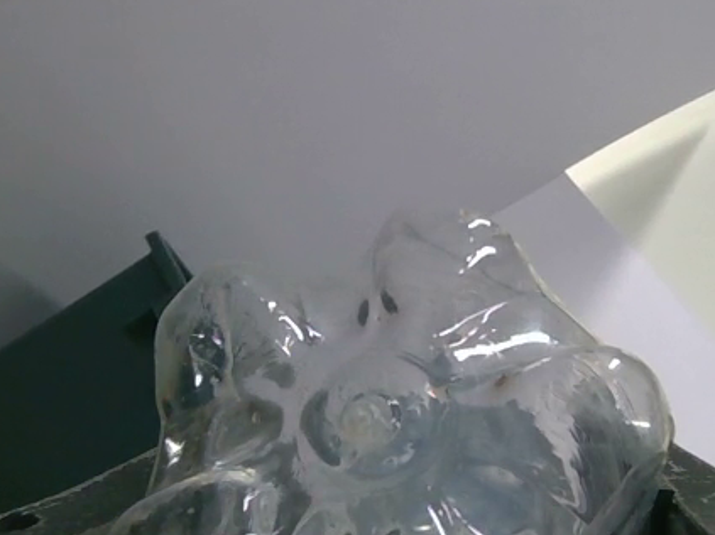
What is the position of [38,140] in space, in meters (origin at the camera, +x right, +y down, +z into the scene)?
(-0.270, -0.108, 0.683)

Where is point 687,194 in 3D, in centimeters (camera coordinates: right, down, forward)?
(48.9, -10.9, 102.9)

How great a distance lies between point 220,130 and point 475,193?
404mm

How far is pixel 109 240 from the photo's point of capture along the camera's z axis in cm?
78.9

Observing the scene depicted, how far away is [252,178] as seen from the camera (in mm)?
818

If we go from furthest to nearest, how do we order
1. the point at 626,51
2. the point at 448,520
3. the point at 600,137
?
the point at 600,137
the point at 626,51
the point at 448,520

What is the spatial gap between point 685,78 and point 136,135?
808 mm

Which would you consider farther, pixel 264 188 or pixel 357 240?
pixel 357 240

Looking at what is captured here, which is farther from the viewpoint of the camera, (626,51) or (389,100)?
(626,51)

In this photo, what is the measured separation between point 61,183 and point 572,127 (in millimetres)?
661

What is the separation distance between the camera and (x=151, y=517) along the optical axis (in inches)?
3.17

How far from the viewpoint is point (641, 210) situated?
3.382 ft

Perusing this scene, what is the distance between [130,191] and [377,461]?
72.4cm

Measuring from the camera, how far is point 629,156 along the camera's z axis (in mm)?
1077

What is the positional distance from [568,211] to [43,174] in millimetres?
681

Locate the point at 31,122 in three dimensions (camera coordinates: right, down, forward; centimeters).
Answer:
(-27.0, -12.1, 66.9)

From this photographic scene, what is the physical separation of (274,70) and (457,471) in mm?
700

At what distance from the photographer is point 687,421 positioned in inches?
34.05

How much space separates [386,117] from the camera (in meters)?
0.844

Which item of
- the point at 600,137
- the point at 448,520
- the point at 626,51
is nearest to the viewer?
the point at 448,520

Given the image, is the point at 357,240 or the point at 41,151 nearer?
the point at 41,151

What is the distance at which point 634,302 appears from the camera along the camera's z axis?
960 millimetres

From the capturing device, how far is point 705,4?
0.975 m
